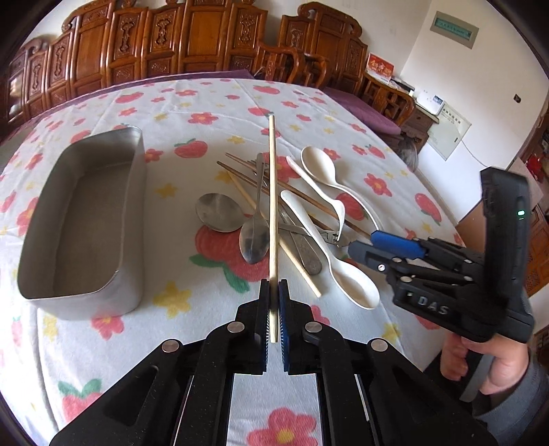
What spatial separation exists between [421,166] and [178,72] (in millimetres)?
1965

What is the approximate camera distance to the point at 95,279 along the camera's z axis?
137 mm

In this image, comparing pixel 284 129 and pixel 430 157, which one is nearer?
pixel 284 129

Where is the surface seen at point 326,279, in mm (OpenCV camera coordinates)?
(52, 45, 199)

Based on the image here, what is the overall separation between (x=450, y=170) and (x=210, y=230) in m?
1.84

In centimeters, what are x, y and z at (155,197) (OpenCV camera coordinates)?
(-13.2, -4.0, 20.8)

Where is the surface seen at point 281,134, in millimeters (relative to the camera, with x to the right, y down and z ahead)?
(13, -175, 346)

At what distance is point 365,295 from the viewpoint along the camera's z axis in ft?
0.61

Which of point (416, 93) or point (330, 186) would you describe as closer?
point (330, 186)

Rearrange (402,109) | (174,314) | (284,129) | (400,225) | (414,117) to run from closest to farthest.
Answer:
(174,314) < (400,225) < (284,129) < (402,109) < (414,117)

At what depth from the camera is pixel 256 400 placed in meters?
0.12

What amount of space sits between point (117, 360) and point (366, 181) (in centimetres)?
39.8

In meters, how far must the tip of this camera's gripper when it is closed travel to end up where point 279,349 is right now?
0.06

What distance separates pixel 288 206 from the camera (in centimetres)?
24.3

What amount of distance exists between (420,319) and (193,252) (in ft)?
0.87

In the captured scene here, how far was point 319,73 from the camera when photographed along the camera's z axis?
2.416 ft

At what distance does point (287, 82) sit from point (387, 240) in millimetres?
794

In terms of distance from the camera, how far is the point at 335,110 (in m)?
0.52

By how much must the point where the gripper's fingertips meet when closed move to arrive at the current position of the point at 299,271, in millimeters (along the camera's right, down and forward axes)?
(24, 1, 67)

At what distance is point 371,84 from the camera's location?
1.12m

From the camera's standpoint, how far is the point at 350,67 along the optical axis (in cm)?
111.1

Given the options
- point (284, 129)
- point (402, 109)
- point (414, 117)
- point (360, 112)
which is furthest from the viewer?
point (414, 117)

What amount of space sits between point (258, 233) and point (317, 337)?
0.436 ft

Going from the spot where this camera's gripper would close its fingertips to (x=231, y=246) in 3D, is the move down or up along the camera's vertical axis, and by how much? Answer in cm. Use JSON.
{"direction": "up", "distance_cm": 2.3}

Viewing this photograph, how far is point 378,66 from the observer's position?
112.4 cm

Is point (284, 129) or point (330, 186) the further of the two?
point (284, 129)

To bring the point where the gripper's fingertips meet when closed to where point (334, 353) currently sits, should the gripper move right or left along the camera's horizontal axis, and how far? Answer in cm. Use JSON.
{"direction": "right", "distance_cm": 2.1}
